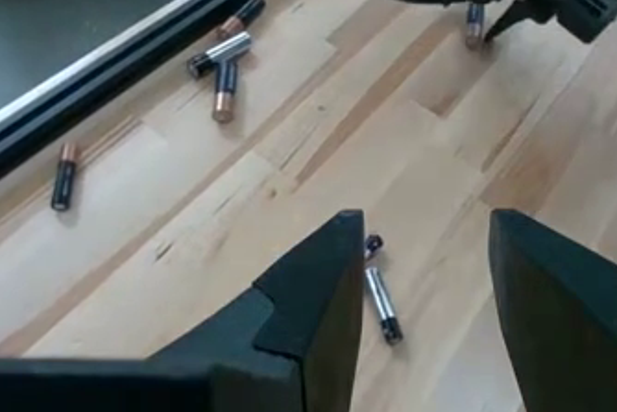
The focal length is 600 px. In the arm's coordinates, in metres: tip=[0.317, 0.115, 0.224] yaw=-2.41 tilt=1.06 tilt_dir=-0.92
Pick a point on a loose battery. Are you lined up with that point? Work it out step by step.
Loose battery: pixel (381, 294)
Where the gripper would land if it went straight down: below the picture
Offset right in the picture ≈ 0.021 m
Offset up in the picture ≈ 0.097 m
Picture right, in the arm's axes = (cos(yaw), sin(yaw)) = (cos(-2.41), sin(-2.41)) = (-0.744, -0.668)
Picture up, in the arm's axes = (-sin(yaw), cos(yaw)) = (0.668, -0.744)
Move = offset right * picture right + offset up * picture up = 0.021 * (-0.744, -0.668) + 0.097 * (0.668, -0.744) = (0.049, -0.086) m
New position = tip + move = (0.317, 0.115) + (0.049, -0.086) = (0.366, 0.029) m
Distance to move = sqrt(0.049^2 + (-0.086)^2) = 0.099 m
Lined up (within 0.02 m)? 0.099 >= 0.02, so no
